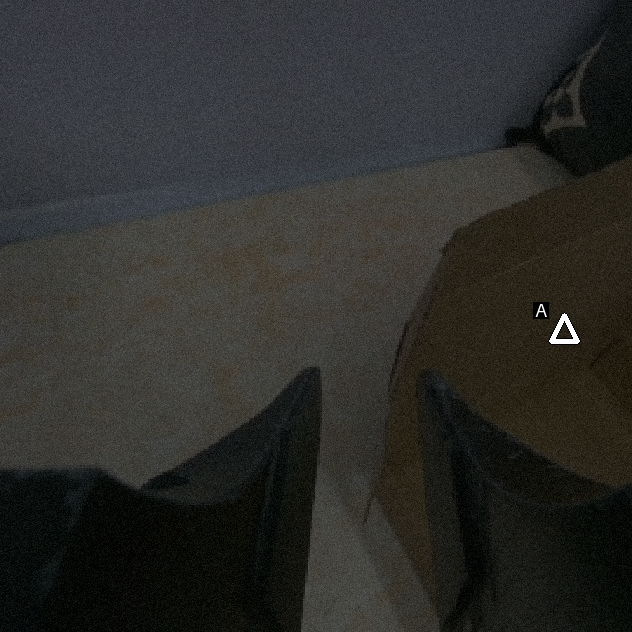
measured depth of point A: 36 cm
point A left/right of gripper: Right
